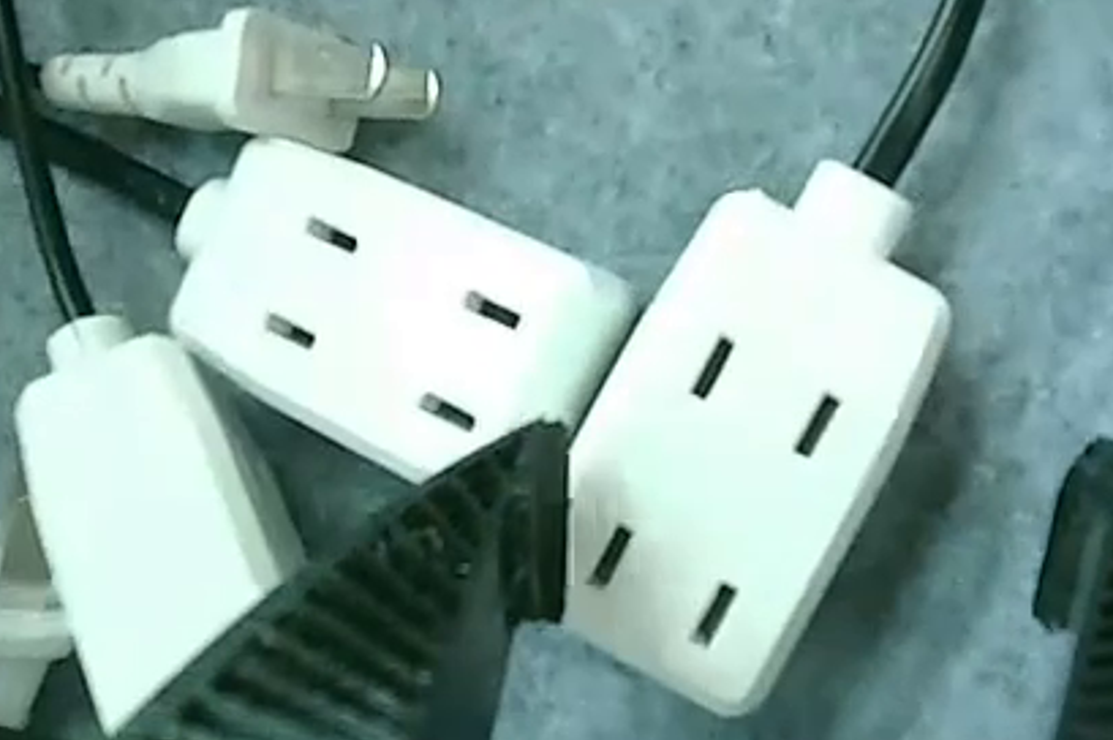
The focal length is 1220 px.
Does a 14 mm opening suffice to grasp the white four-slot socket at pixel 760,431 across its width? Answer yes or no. No.
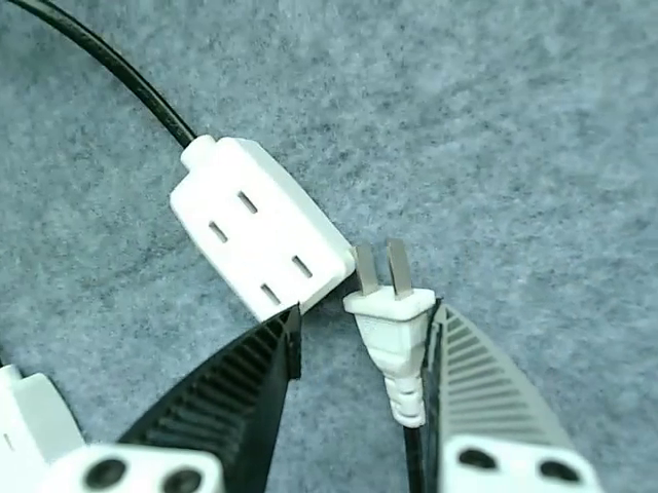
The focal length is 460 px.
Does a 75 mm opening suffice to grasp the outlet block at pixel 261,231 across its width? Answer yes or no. Yes.
